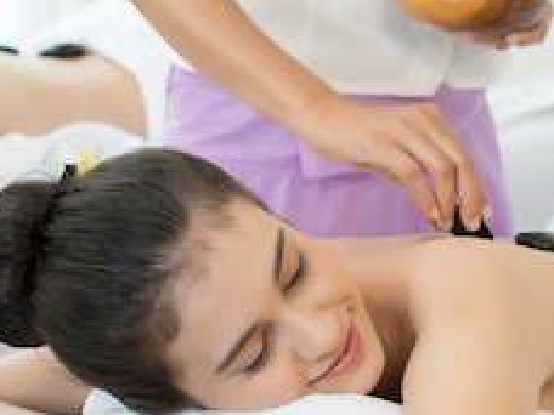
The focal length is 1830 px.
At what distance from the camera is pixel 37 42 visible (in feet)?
9.36

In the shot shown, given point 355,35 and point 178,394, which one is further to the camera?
point 355,35

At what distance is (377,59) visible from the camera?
1.72 meters

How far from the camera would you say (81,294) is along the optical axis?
130cm

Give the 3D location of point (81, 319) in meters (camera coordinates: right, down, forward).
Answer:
(-0.14, 0.08, 1.31)

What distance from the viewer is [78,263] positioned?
4.27 ft

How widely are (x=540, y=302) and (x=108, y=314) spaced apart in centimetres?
36

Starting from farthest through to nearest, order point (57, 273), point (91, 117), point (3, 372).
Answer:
point (91, 117) → point (3, 372) → point (57, 273)

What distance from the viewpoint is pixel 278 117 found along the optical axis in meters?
1.48

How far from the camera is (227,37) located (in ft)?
4.94

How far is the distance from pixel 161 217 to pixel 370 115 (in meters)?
0.21

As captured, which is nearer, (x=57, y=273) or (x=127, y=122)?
(x=57, y=273)

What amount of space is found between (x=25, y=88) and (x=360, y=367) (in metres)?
1.26

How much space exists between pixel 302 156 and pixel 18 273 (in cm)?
44

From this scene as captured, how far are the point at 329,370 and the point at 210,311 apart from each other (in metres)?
0.12

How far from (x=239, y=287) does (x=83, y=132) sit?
1.17 meters

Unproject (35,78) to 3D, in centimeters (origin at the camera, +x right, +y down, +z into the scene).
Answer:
(-34, -18, 256)

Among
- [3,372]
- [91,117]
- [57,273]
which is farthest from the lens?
[91,117]

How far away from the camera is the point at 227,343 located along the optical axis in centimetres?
130

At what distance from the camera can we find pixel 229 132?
1720 mm

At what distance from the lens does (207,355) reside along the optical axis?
1.31 meters

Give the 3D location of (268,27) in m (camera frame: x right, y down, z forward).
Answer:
(-0.01, -0.17, 1.69)
